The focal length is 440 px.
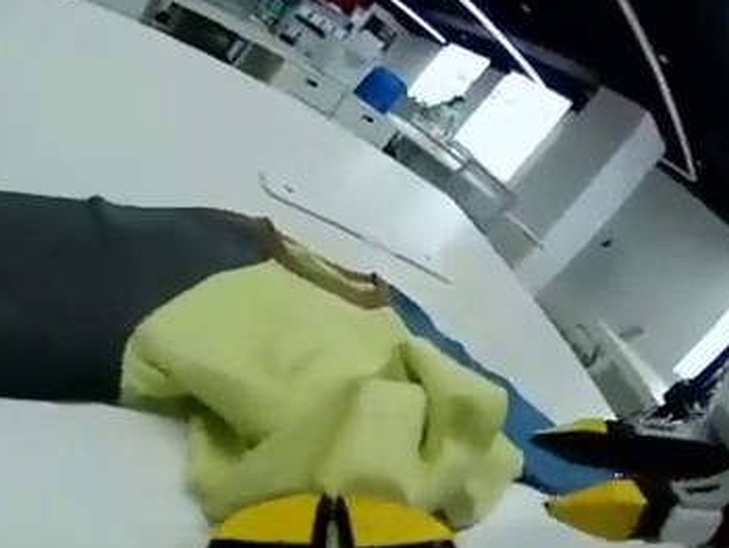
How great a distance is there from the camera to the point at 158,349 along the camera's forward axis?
175mm

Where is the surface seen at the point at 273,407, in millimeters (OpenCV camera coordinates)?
(-39, 58, 182)

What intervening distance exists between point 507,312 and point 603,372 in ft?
6.651

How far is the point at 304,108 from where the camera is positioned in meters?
0.957

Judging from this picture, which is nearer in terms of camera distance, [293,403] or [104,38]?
[293,403]

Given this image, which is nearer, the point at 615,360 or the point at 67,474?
the point at 67,474

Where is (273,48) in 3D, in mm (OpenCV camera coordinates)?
(-473, -1250, 2150)

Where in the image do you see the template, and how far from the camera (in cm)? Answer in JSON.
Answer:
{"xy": [354, 227], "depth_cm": 51.6}

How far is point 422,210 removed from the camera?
0.859 meters

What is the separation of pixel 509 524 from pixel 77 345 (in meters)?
0.295

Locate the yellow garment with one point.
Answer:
(320, 395)

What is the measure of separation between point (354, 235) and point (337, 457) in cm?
38.2

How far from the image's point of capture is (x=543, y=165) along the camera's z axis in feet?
15.070

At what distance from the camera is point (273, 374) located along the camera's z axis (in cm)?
21.3

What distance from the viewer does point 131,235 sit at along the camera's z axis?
0.774 ft

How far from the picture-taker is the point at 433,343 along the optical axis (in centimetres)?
39.9

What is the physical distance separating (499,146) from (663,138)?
2.395 metres

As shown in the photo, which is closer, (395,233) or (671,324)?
(395,233)

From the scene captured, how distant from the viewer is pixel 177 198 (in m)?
0.311
